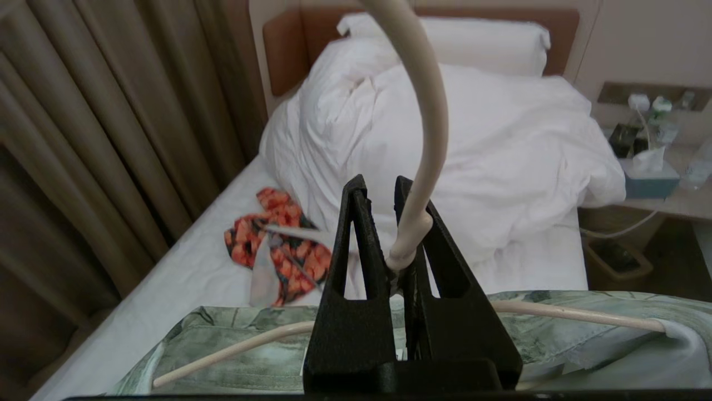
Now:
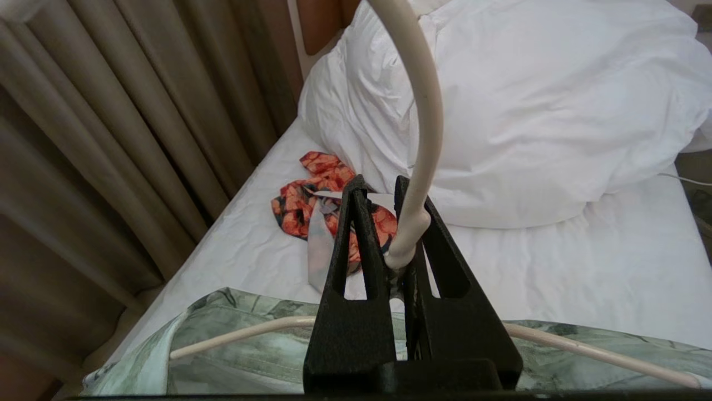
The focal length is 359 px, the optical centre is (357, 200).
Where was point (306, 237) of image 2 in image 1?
[252, 267]
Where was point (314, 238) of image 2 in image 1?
[259, 268]
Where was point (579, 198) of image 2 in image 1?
[485, 245]
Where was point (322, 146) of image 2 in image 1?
[277, 183]
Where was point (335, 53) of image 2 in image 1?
[294, 100]
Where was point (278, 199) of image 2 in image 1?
[230, 231]
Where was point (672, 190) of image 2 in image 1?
[568, 240]
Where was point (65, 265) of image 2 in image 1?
[20, 282]
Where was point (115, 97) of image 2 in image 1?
[87, 125]
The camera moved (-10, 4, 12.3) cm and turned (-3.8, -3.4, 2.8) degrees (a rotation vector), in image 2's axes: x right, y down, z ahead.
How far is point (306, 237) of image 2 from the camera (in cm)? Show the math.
In image 1: (252, 267)
Lens distortion: small
With the camera's turn undone = (252, 267) rotated by (3.8, 3.4, -2.8) degrees = (278, 246)
Shift in x = 278 - 306 = -28 px
Pixels from centre = 278 - 357 = -79 px
Depth = (focal length * move right - pixels from centre * move ahead) / shift = (359 * (-10) - (-79) * 12.3) / (-28) = (-3590 - (-971.7)) / (-28) = -2618.3 / (-28) = 93.5 cm
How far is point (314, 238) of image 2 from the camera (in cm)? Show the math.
In image 1: (259, 268)
Lens distortion: small
With the camera's turn undone = (259, 268) rotated by (3.8, 3.4, -2.8) degrees = (285, 247)
Shift in x = 285 - 314 = -29 px
Pixels from centre = 285 - 357 = -72 px
Depth = (focal length * move right - pixels from centre * move ahead) / shift = (359 * (-10) - (-72) * 12.3) / (-29) = (-3590 - (-885.6)) / (-29) = -2704.4 / (-29) = 93.3 cm
